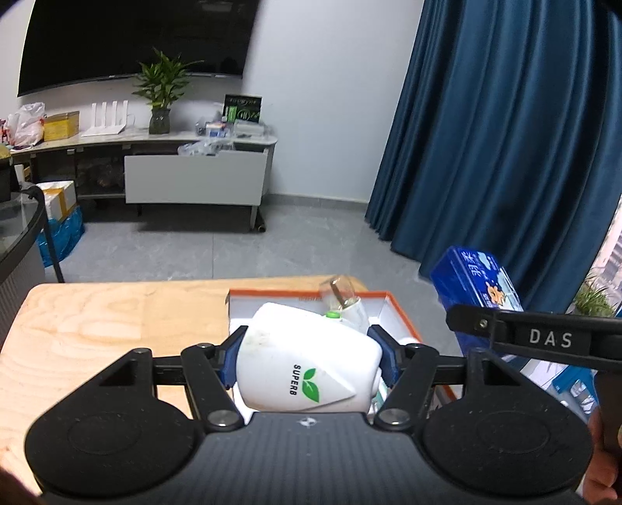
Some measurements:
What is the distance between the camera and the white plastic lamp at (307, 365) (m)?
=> 0.110
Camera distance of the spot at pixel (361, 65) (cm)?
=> 135.9
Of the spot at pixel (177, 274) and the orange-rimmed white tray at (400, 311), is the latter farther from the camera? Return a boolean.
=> False
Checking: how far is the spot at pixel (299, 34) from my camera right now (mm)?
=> 1197
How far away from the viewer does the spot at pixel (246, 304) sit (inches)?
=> 14.5
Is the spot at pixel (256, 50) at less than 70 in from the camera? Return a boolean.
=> True
